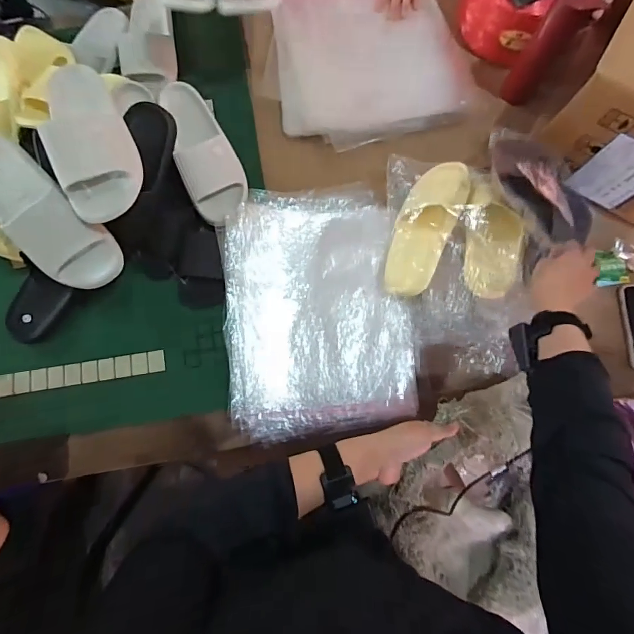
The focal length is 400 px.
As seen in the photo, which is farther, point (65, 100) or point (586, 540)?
point (65, 100)

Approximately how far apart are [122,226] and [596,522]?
73.1 cm

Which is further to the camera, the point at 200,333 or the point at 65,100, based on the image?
the point at 200,333

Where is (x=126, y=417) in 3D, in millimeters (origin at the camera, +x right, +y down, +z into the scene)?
(-336, 177, 697)

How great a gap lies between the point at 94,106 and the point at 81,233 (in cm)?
18.4

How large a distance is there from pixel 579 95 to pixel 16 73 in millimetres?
924

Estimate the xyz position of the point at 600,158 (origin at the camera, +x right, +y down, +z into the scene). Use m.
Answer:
(0.484, -0.271, 0.675)

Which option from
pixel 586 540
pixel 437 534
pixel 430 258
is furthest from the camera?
pixel 437 534

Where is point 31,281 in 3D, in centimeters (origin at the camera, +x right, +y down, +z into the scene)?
(-50.9, -6.3, 70.5)

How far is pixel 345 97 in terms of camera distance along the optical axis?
2.502ft

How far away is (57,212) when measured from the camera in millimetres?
574

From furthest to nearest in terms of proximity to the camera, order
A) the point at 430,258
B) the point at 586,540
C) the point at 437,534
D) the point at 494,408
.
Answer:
the point at 437,534
the point at 430,258
the point at 494,408
the point at 586,540

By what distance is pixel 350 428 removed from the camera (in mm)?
690

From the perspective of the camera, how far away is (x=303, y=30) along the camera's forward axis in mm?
764

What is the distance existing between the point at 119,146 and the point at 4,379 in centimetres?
45.7

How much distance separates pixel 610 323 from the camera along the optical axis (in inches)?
29.53

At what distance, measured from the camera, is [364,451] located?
46.4cm

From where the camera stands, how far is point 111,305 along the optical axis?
71.8 centimetres

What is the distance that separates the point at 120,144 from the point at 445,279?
54.4 cm

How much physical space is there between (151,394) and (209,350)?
12.6cm

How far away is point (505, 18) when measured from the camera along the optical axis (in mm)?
776

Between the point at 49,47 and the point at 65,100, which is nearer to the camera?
the point at 65,100

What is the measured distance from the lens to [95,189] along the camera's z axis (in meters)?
0.575
